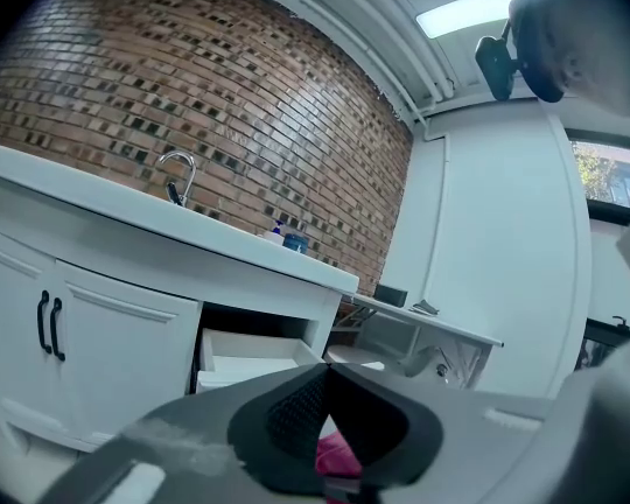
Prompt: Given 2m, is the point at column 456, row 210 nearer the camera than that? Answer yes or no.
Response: Yes.

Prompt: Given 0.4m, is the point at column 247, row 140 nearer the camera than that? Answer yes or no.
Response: No.

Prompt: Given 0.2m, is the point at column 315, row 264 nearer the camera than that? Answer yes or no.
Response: No.

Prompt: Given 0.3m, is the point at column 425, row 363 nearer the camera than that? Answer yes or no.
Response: No.

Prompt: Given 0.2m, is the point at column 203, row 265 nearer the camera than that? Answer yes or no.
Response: No.

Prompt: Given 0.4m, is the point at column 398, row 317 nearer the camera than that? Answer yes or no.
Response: No.

